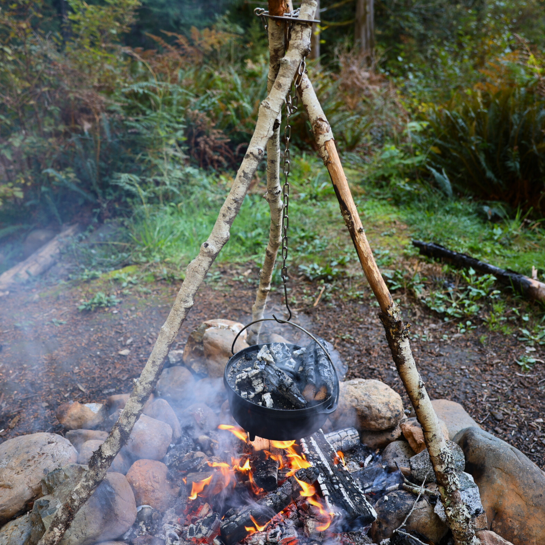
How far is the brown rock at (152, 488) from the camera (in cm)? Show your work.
Edges: (131, 486), (177, 486)
Physical span ~ 23.8 cm
Span in pixels = 177 - 131 = 46 px
Focal length ~ 360 px
Depth = focal length * physical span / span in pixels = 360 * 23.8 / 46 = 186.3 cm
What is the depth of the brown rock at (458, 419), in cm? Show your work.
Edges: (431, 400), (452, 439)
Physical span ~ 28.5 cm
Span in pixels = sqrt((452 - 431)**2 + (439 - 400)**2) = 44 px
Depth = focal length * physical span / span in pixels = 360 * 28.5 / 44 = 233.2 cm
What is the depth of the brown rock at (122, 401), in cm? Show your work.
Edges: (107, 405), (154, 396)
Physical span ~ 30.6 cm
Span in pixels = sqrt((154 - 107)**2 + (405 - 396)**2) = 48 px
Depth = focal length * physical span / span in pixels = 360 * 30.6 / 48 = 229.5 cm
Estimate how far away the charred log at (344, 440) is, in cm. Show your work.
Edges: (327, 441), (358, 432)
Physical span ~ 19.8 cm
Span in pixels = sqrt((358 - 327)**2 + (441 - 432)**2) = 32 px
Depth = focal length * physical span / span in pixels = 360 * 19.8 / 32 = 222.8 cm
